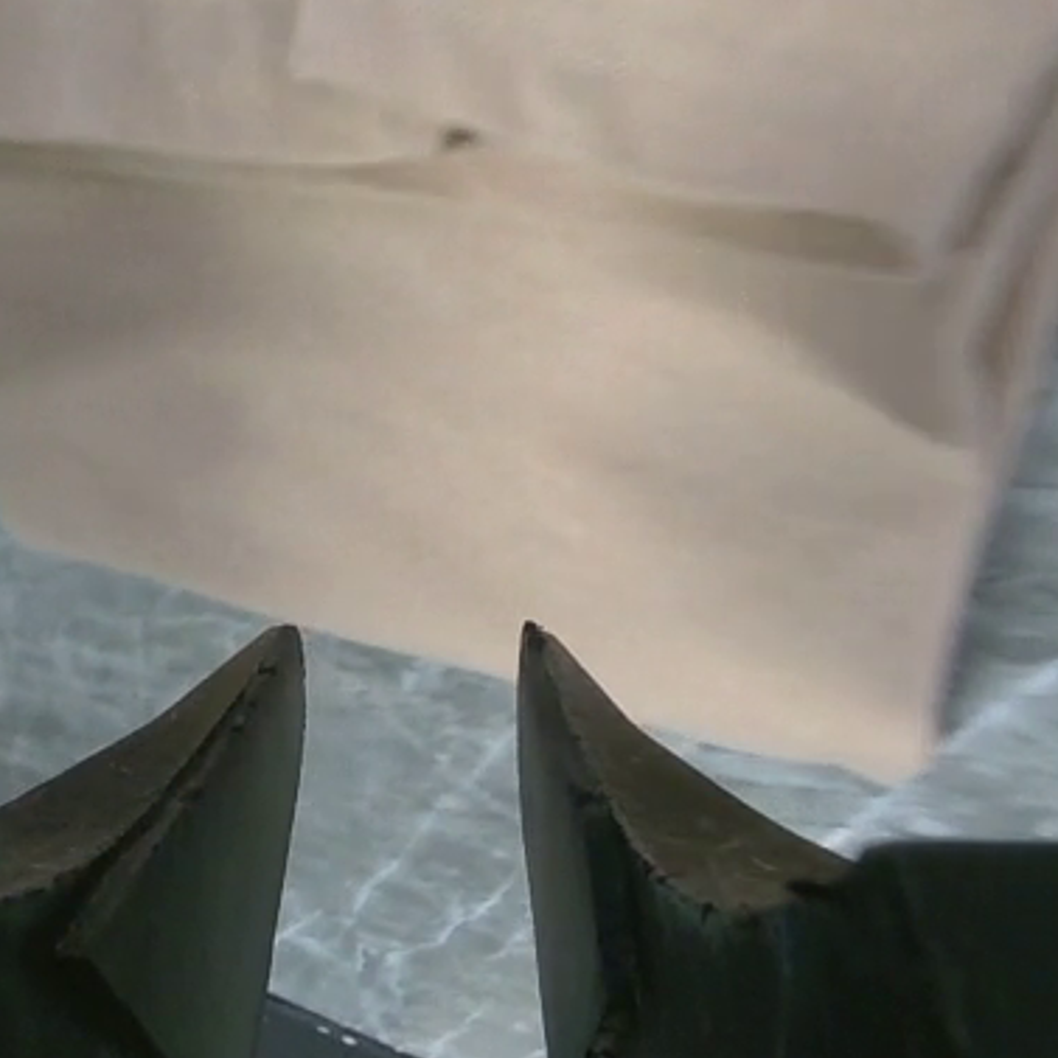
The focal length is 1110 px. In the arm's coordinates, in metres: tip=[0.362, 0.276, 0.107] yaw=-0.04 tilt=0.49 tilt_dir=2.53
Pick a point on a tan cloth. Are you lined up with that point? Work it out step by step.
Tan cloth: at (433, 268)
Where the gripper would land: (589, 400)
Gap right in the image ≈ -0.033 m
Gap up in the image ≈ 0.021 m
Image right, in the arm's axes = (cos(yaw), sin(yaw)) = (cos(-0.04), sin(-0.04)) = (0.999, -0.040)
Image up, in the arm's axes = (-sin(yaw), cos(yaw)) = (0.040, 0.999)
Move = gap right · image right + gap up · image up = -0.033 · (0.999, -0.040) + 0.021 · (0.040, 0.999) = (-0.032, 0.022) m
New position = tip + move = (0.362, 0.276) + (-0.032, 0.022) = (0.330, 0.298) m
Length of the move = √((-0.032)² + 0.022²) = 0.039 m
Lined up (within 0.02 m)? 0.039 ≥ 0.02, so no
